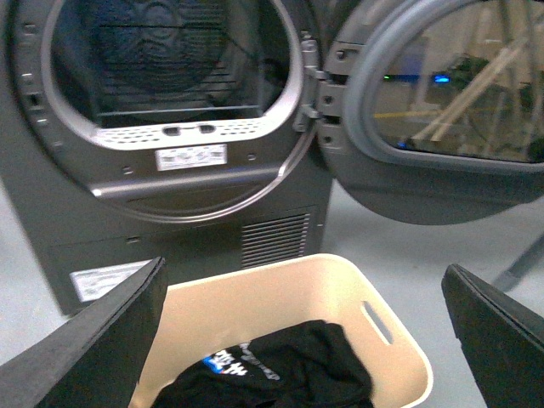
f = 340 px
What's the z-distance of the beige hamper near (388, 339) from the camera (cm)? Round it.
47 centimetres
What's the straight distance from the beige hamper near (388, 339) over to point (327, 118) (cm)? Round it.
35 centimetres
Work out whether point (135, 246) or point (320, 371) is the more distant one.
point (135, 246)
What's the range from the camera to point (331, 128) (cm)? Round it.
56 centimetres
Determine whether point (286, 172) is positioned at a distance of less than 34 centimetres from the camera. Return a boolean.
false
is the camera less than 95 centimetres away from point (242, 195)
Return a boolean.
true
